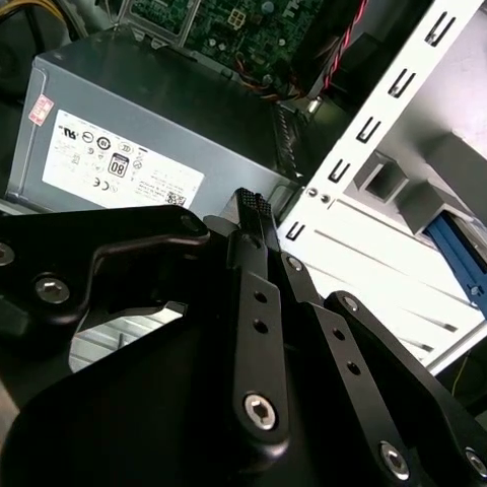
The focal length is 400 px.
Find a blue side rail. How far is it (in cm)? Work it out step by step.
Location: (474, 277)
Opposite edges: (461, 285), (484, 267)
Size in pixels = sqrt((484 - 461)^2 + (285 - 267)^2) = 29 px
Real size ≈ 2.0 cm
Depth = focal length * real size / size in pixels = 400 * 2.0 / 29 = 27.6 cm
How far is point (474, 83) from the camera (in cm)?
31.6
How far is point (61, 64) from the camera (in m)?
0.186
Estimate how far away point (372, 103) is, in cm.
16.7
